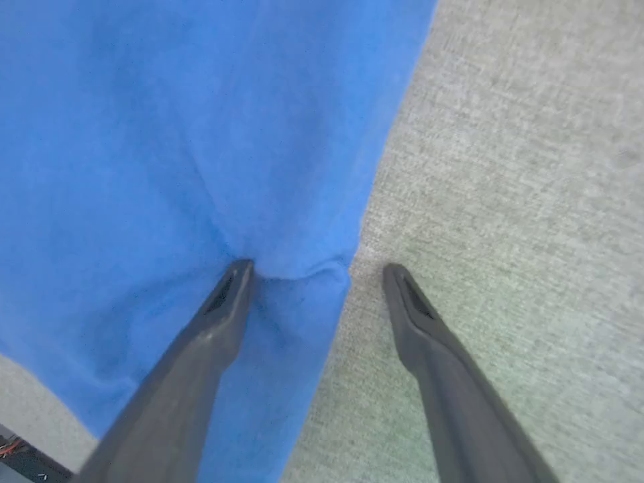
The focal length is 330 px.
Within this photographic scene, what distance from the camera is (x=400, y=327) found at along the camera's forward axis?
8.6 cm

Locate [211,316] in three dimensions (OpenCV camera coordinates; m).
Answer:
(-0.026, 0.018, 0.077)

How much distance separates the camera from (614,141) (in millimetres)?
89

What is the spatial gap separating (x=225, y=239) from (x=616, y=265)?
108mm

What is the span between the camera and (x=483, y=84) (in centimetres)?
9.2

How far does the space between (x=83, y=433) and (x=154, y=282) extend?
2.87 inches

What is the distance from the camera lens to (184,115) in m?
0.098

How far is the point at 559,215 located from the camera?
9.1 centimetres

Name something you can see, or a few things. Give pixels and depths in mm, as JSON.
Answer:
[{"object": "grey woven tabletop", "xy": [547, 167], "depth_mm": 91}, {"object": "garment", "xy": [111, 134], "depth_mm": 100}]

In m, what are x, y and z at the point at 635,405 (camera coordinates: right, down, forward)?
(0.085, 0.045, 0.090)

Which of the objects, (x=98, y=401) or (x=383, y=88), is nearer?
(x=383, y=88)

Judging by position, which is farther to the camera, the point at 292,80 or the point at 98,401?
the point at 98,401

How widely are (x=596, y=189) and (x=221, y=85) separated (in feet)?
0.351

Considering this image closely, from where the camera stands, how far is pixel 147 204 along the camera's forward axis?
10.1cm

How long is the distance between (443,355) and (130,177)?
0.102 meters

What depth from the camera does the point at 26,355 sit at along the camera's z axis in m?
0.104

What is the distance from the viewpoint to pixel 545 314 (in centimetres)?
9.2
